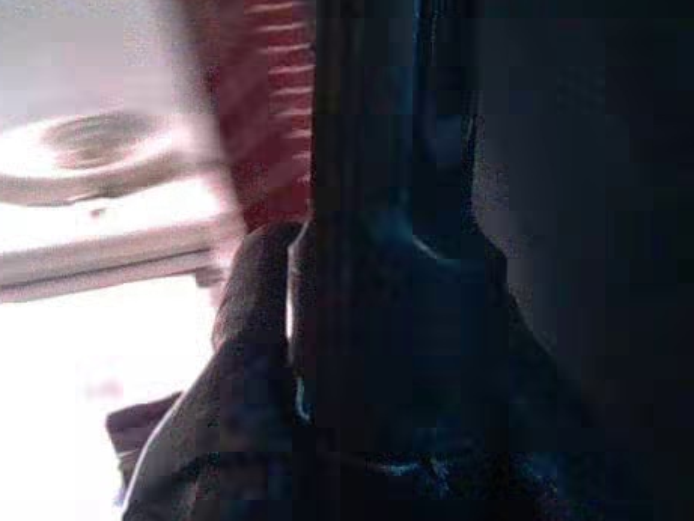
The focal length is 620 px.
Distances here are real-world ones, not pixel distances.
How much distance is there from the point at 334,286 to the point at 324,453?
0.054 ft

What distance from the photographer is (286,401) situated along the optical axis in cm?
6.1

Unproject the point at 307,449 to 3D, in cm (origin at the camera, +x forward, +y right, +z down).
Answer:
(6.0, -0.4, 1.9)

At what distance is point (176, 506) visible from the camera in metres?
0.054

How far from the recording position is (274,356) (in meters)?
0.066

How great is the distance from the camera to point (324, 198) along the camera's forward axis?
5.9 cm

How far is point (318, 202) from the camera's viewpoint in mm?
60

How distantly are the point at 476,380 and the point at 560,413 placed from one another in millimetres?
10

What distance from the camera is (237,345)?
68 millimetres

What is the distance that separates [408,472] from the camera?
0.187ft

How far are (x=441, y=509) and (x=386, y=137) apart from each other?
0.116 ft

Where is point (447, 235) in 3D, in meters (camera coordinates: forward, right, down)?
(0.059, 0.010, -0.002)

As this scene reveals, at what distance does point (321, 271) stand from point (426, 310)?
0.035ft

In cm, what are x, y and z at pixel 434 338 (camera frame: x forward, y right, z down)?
(5.8, 0.8, 0.7)

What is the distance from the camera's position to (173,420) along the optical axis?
0.203ft

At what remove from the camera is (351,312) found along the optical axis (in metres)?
0.058
